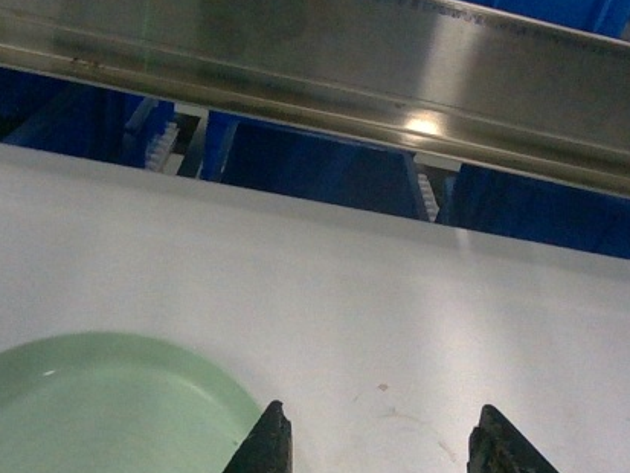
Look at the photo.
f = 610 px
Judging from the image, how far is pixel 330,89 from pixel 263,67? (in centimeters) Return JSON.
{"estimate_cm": 4.4}
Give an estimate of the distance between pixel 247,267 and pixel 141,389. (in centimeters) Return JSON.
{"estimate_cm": 12.2}
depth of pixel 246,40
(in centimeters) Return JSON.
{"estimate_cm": 37.6}
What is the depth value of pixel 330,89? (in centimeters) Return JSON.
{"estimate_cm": 39.4}
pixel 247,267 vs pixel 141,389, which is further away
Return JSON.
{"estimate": "pixel 247,267"}
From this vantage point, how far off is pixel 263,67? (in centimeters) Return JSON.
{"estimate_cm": 38.7}
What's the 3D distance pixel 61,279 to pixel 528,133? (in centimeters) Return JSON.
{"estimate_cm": 31.3}
